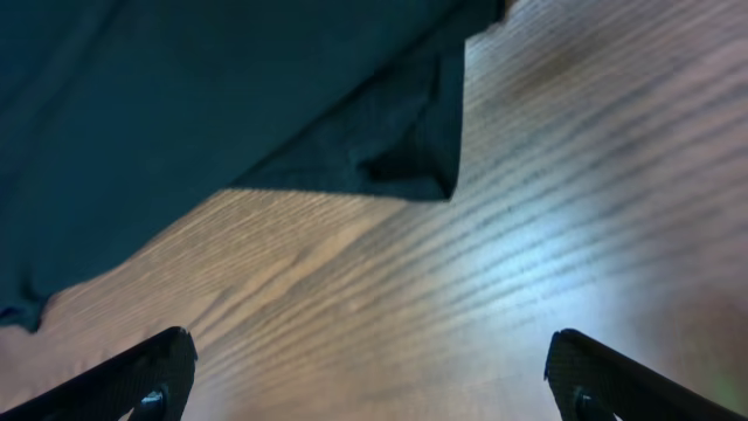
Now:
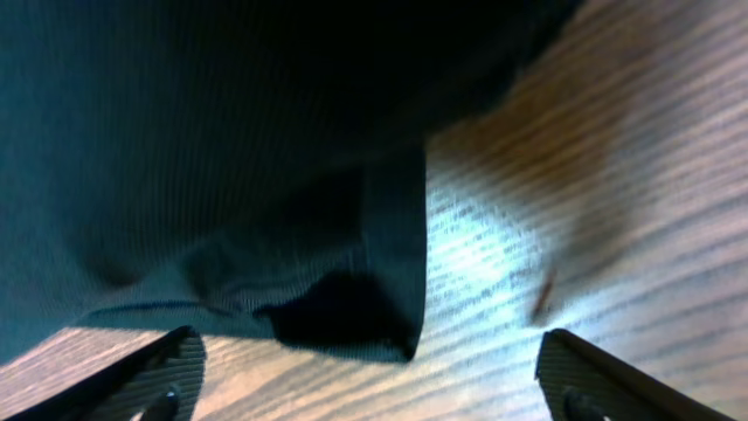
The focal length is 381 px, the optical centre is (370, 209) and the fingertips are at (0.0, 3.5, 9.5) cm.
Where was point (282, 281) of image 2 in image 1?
[380, 132]
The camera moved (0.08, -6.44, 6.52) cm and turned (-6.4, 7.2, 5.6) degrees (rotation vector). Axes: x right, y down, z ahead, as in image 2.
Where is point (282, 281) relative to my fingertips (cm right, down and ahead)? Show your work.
In image 1: (380, 132)
Lens distortion: small
Corrected for the turn = (380, 132) rotated by (6.4, -7.2, -5.6) degrees = (322, 88)
Disparity in y = 88 − 281 = -193 px
Pixels from centre = 88 − 209 = -121 px
Depth = (focal length × move down − pixels from centre × move ahead) / disparity = (381 × (-6.44) − (-121) × 6.52) / (-193) = (-2453.64 − (-788.92)) / (-193) = -1664.72 / (-193) = 8.6 cm
Right of the camera = (x − centre x) × depth / focal length = (282 − 370) × 8.6 / 381 = -2.0 cm
Down from the camera = (y − centre y) × depth / focal length = (281 − 209) × 8.6 / 381 = 1.6 cm
Offset = (right, down, depth) − fingertips = (-2.0, 1.6, 8.6) − (0.0, 3.5, 9.5) = (-2.0, -1.9, -0.9) cm
If I closed now, would that point be between the fingertips? no
